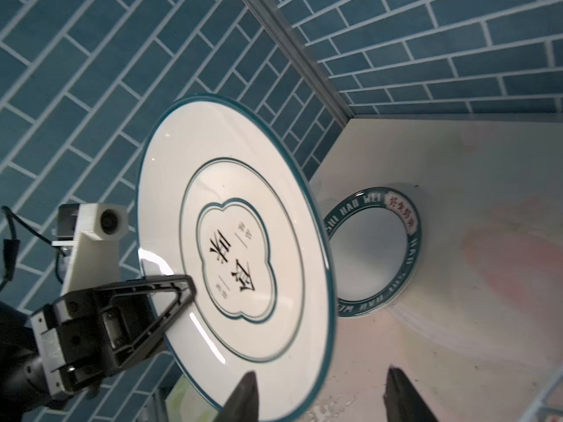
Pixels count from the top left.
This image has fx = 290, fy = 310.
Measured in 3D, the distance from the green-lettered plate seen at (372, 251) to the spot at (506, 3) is 33.0cm.
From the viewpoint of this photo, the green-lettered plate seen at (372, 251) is 44.2cm away.
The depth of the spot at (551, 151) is 31.9cm.
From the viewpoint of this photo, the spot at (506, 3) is 30.2cm away.
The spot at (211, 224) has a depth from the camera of 20.8cm.
